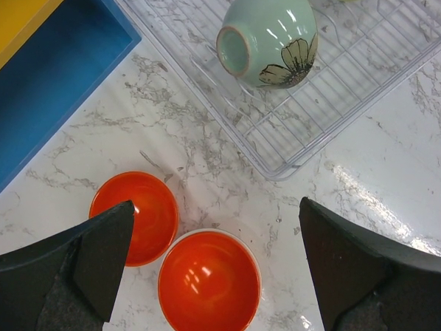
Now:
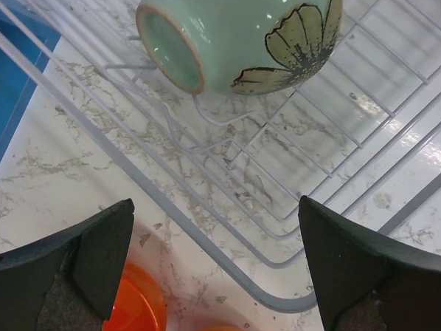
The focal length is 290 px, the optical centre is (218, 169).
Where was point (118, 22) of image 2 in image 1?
[181, 39]
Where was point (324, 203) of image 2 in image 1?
[293, 163]
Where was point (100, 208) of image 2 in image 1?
[140, 153]
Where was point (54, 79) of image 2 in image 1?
[129, 65]
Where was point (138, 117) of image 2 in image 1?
[181, 96]
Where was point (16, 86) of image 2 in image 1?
[102, 65]
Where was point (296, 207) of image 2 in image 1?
[276, 164]
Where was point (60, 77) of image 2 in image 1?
[133, 64]
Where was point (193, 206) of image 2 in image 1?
[207, 157]
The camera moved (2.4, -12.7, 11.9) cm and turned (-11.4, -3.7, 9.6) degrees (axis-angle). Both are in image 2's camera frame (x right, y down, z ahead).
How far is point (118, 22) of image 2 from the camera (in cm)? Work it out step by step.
In image 1: (181, 39)
Lens distortion: small
With the camera's turn undone = (181, 39) rotated by (11.4, 3.7, -9.6) degrees = (168, -29)
Disparity in y = -29 - 22 = -51 px
Pixels from centre = -29 - 169 = -198 px
Depth = (focal length × move down - pixels from centre × move ahead) / disparity = (290 × (-12.7) - (-198) × 11.9) / (-51) = (-3683 - (-2356.2)) / (-51) = -1326.8 / (-51) = 26.0 cm
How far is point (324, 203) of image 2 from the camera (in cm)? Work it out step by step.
In image 1: (293, 163)
Lens distortion: small
With the camera's turn undone = (293, 163) rotated by (11.4, 3.7, -9.6) degrees = (309, 89)
Disparity in y = 89 - 203 = -114 px
Pixels from centre = 89 - 169 = -80 px
Depth = (focal length × move down - pixels from centre × move ahead) / disparity = (290 × (-12.7) - (-80) × 11.9) / (-114) = (-3683 - (-952)) / (-114) = -2731 / (-114) = 24.0 cm
